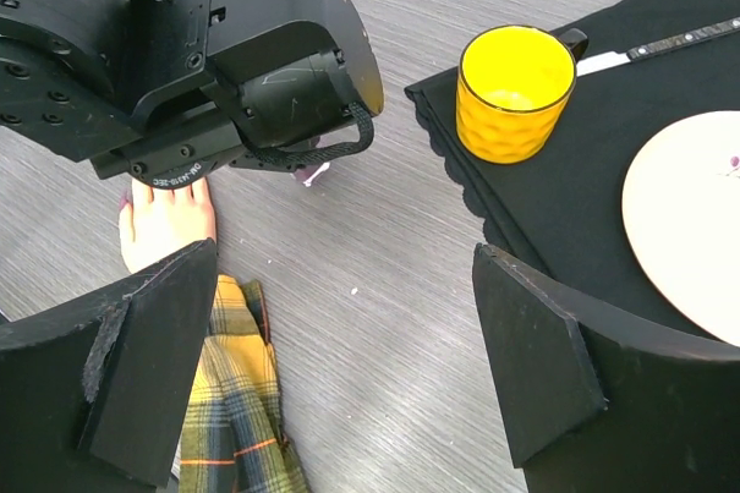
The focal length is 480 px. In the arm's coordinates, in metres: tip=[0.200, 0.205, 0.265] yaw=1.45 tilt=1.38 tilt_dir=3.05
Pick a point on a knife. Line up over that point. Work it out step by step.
Knife: at (597, 64)
Going straight down, the gripper lands at: (396, 378)
Offset right in the image ~ 0.207 m
Offset up in the image ~ 0.280 m
Image right, in the arm's axes = (cos(yaw), sin(yaw)) = (cos(1.45), sin(1.45)) = (0.121, 0.993)
Image up, in the arm's axes = (-sin(yaw), cos(yaw)) = (-0.993, 0.121)
Move = offset right * image right + offset up * image up = 0.207 * (0.121, 0.993) + 0.280 * (-0.993, 0.121) = (-0.253, 0.239) m
Target = tip + move = (0.200, 0.205) + (-0.253, 0.239) = (-0.053, 0.444) m
Length of the move = sqrt((-0.253)**2 + 0.239**2) = 0.348 m
Lined up before the move (within 0.02 m)? 0.348 >= 0.02, so no
